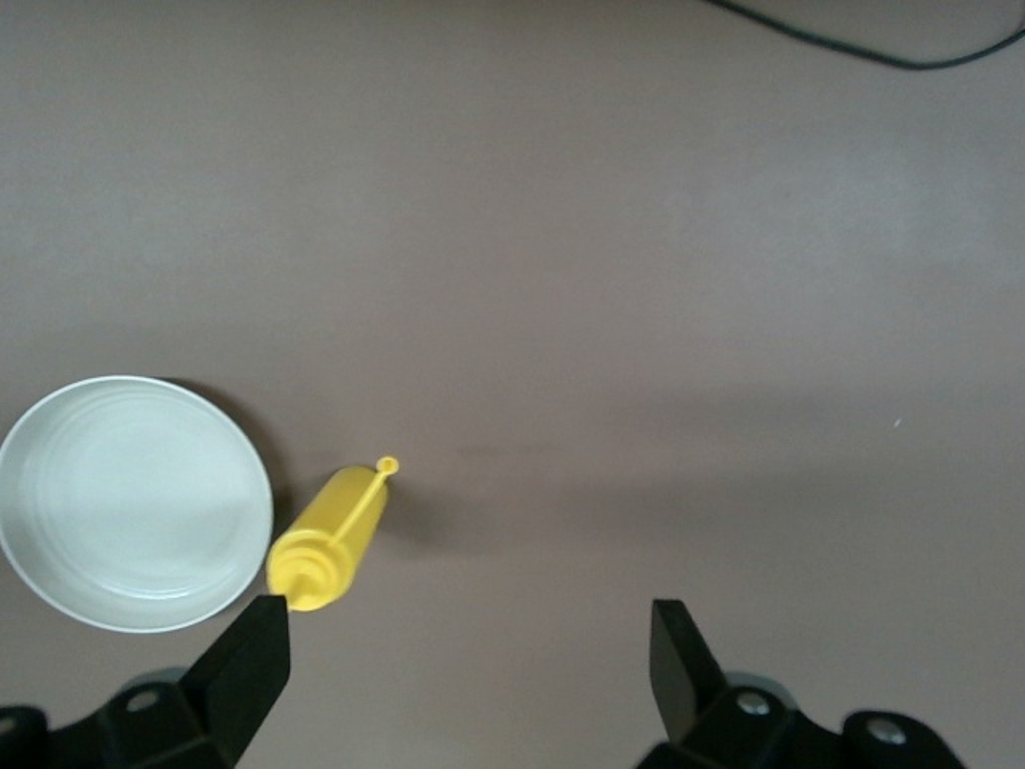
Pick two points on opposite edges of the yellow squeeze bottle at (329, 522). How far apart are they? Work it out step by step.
True size ≈ 4.5 cm
Endpoints: (309, 505), (364, 552)
Size in pixels = √((364 − 309)² + (552 − 505)²) = 72 px
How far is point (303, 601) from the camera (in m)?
0.339
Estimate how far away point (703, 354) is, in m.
0.482
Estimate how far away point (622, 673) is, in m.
0.522
